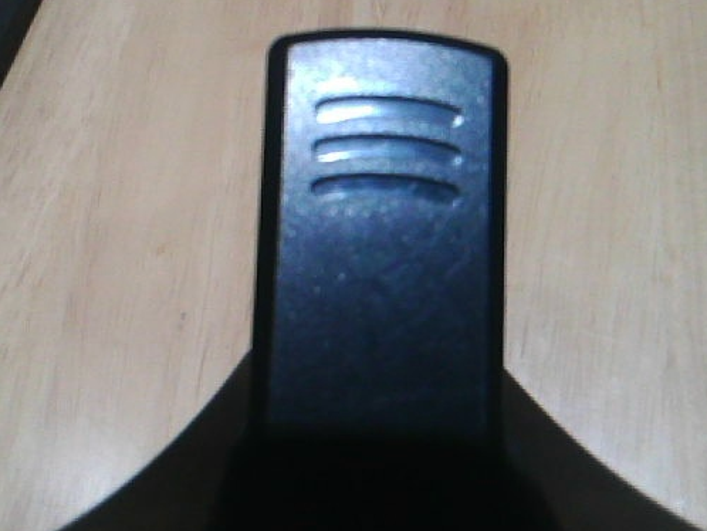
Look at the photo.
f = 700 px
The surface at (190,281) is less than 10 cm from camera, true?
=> No.
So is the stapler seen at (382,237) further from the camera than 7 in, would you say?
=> No.
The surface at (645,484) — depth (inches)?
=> 5.9 in.
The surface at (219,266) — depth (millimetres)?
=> 187 mm.
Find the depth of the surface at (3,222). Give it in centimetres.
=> 20.4 cm.
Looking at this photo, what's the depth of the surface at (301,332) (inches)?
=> 3.0 in.
